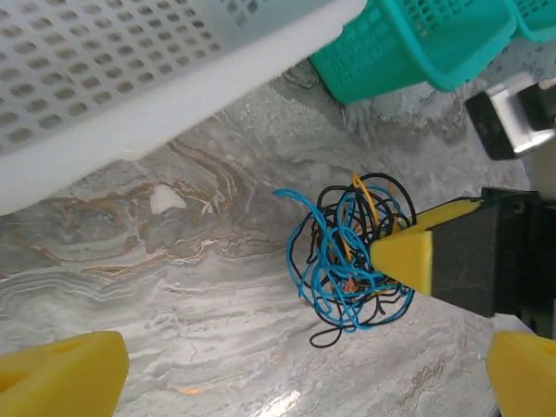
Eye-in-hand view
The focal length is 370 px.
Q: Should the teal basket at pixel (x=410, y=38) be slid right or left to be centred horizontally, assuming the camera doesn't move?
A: left
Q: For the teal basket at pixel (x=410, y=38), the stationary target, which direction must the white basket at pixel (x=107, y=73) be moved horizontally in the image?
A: right
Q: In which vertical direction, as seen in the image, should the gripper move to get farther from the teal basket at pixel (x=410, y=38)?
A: down
